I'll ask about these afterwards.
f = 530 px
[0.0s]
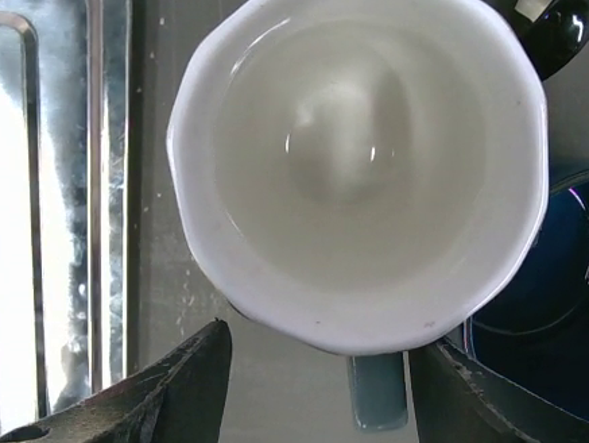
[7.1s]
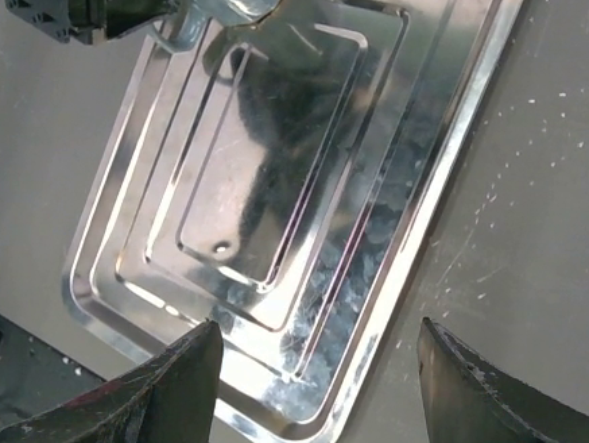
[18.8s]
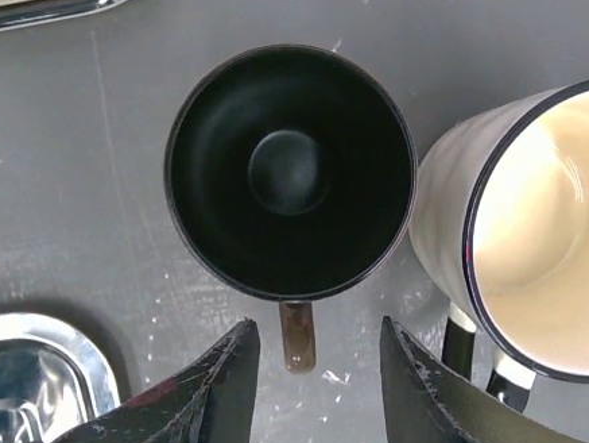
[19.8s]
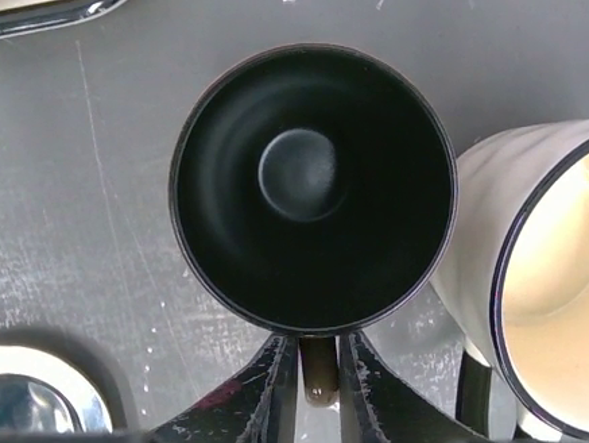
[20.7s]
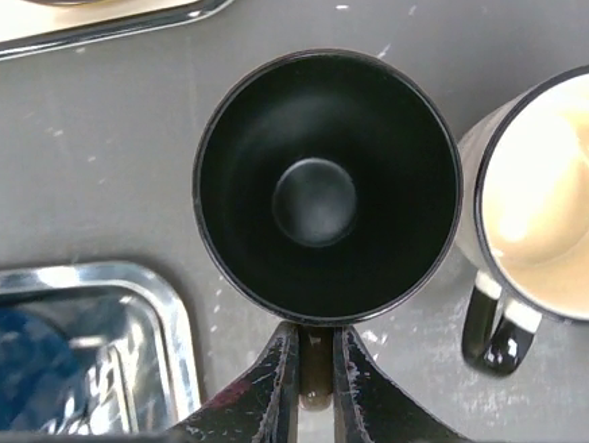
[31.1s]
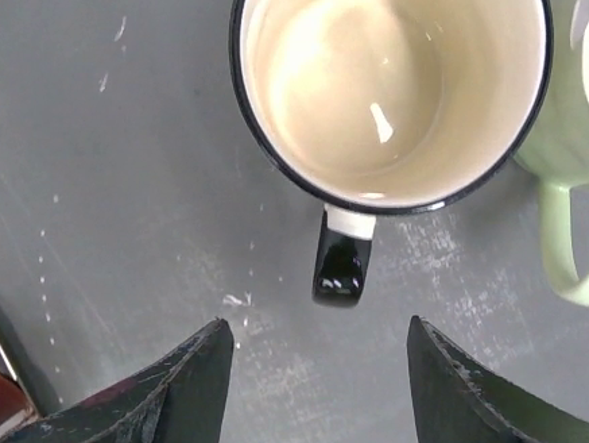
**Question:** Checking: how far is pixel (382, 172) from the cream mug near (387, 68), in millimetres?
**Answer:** 43 millimetres.

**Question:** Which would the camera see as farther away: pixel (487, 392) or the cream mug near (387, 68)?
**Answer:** The cream mug near (387, 68).

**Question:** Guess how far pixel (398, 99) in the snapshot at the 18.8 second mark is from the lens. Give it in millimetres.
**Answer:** 224 millimetres.

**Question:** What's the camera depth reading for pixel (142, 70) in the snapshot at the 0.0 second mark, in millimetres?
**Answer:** 221 millimetres.

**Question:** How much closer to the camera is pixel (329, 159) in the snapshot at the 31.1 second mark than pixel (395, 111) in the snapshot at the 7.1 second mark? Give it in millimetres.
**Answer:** 101 millimetres.

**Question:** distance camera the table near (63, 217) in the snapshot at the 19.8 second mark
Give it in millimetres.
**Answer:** 208 millimetres.

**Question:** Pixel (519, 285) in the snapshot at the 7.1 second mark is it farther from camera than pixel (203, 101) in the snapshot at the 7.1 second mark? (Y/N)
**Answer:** N.

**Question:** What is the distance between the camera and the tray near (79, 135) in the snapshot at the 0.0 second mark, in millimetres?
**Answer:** 226 millimetres.

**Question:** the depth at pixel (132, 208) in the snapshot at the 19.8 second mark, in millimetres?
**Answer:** 208 millimetres.

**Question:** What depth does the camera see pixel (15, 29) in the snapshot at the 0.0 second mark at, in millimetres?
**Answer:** 221 millimetres.

